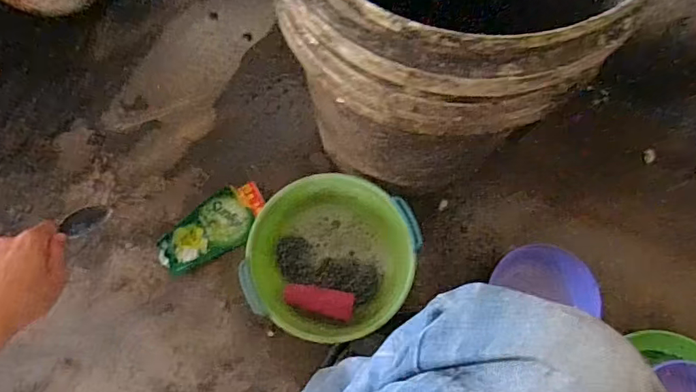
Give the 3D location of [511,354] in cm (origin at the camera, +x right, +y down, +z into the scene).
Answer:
(7.8, 7.6, 23.6)

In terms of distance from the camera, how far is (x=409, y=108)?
39.5 cm

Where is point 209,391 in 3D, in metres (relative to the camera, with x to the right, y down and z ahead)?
(-0.186, 0.264, 0.668)

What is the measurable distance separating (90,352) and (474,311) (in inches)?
24.16

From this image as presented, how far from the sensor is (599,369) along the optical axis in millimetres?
221

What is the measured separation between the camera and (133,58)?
0.802 m

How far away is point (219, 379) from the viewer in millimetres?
672

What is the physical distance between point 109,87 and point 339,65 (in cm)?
54.7

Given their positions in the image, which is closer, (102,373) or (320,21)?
(320,21)

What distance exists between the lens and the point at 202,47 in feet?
2.631

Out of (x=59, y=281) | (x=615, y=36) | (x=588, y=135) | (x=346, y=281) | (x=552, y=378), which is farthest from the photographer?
(x=588, y=135)

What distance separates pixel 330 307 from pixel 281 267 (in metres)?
0.088

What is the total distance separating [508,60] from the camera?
1.052ft

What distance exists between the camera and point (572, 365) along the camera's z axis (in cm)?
22.2

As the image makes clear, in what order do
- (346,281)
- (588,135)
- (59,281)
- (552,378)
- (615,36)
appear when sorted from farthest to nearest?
(588,135) → (346,281) → (59,281) → (615,36) → (552,378)

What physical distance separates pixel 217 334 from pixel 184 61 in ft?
1.422

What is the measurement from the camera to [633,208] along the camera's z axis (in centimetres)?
76.2

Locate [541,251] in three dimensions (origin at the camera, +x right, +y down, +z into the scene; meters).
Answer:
(0.254, 0.072, 0.649)

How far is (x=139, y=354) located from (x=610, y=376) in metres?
0.628

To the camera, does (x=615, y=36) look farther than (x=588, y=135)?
No

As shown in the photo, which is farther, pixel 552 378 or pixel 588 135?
pixel 588 135

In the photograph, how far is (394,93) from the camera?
1.276ft

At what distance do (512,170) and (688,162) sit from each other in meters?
0.265
